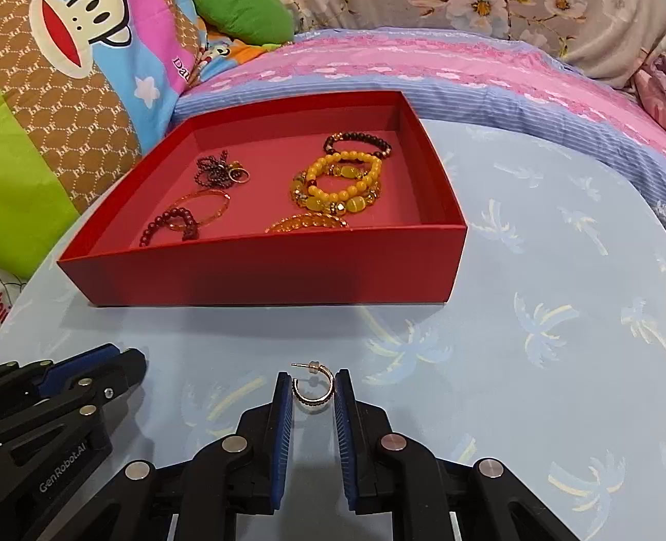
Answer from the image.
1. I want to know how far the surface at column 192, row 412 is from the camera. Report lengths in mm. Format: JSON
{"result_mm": 131}
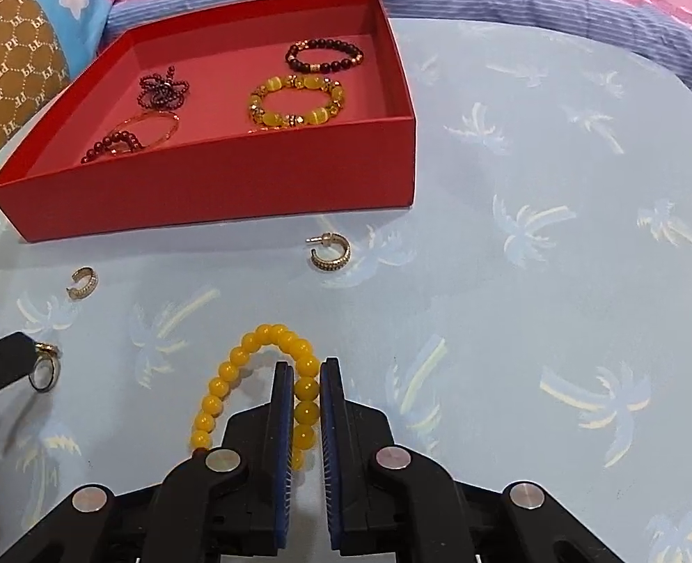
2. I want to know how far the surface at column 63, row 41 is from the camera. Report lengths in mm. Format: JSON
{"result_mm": 366}
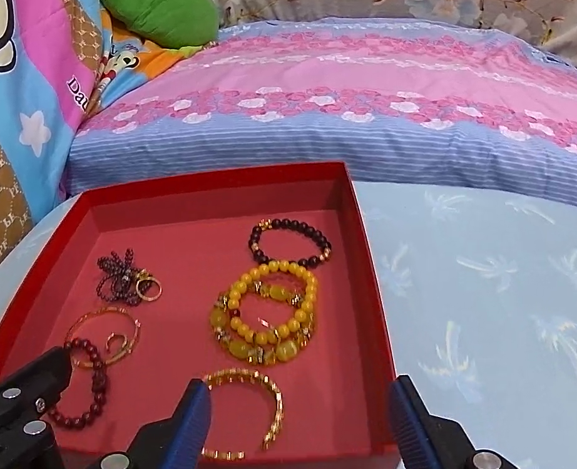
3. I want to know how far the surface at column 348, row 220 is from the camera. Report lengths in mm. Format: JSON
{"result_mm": 290}
